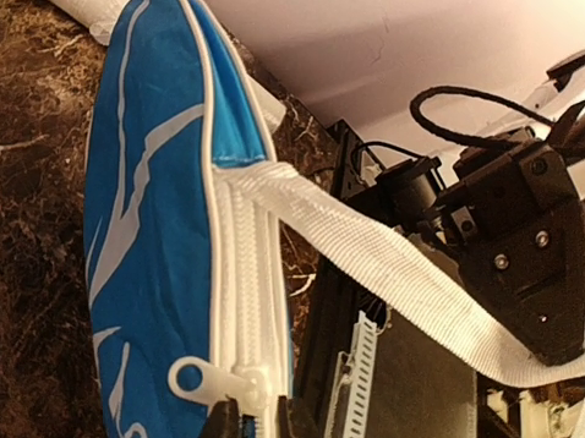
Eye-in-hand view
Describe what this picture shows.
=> A zipped bag with a fabric strap lies on a brown surface, next to black machinery with cables and screws.
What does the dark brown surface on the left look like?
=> It has a marbled pattern with thin, lighter veins running through it.
Estimate the straight-line distance from the gripper tips to the white strap at 394,277.
=> Around 52 mm to the white strap at 394,277.
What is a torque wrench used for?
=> Tightening bolts to a set torque
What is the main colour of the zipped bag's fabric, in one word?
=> Blue
